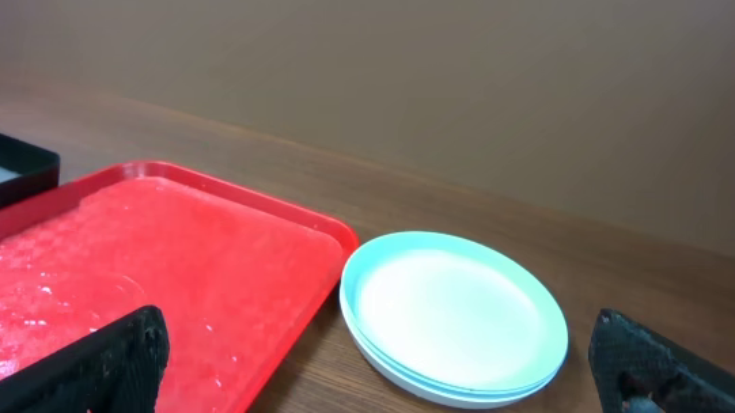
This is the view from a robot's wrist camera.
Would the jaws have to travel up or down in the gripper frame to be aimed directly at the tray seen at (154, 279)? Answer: Down
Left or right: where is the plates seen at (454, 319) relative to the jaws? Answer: Right
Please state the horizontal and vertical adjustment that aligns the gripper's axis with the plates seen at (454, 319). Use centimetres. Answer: Right 6.0 cm and down 19.1 cm
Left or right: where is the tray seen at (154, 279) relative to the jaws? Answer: Left
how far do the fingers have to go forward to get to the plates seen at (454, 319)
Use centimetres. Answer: 20.3 cm
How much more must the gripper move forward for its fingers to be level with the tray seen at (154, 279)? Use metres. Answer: 0.208 m
